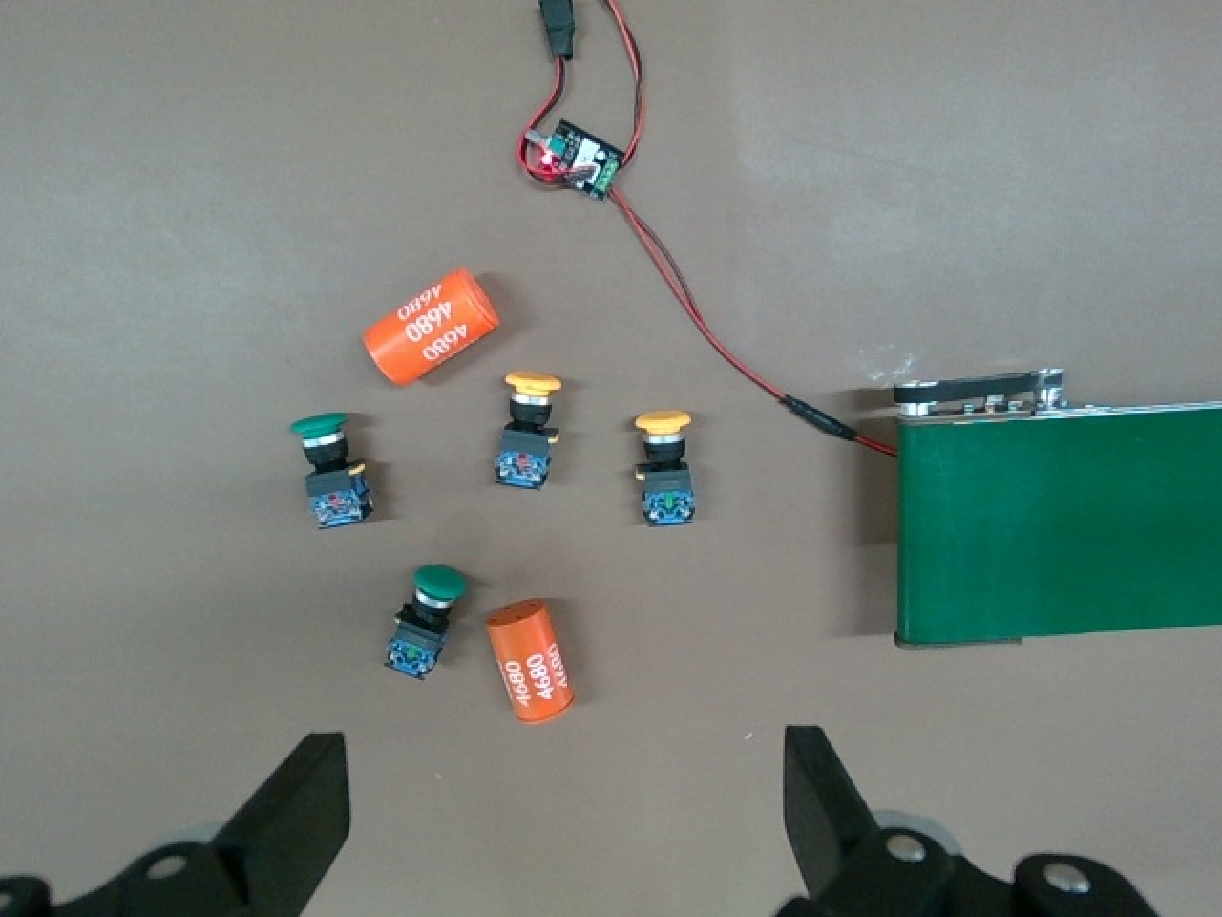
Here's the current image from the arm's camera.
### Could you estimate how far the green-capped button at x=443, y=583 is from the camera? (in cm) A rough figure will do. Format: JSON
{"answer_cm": 54}

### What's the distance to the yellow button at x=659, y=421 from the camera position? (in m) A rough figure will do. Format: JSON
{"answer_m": 0.51}

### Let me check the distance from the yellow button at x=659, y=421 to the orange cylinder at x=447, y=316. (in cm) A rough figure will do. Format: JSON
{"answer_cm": 16}

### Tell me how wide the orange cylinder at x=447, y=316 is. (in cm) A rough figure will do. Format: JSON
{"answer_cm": 5}

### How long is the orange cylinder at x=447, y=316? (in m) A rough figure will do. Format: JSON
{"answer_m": 0.08}

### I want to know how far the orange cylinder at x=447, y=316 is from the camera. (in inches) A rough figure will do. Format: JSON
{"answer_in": 19}

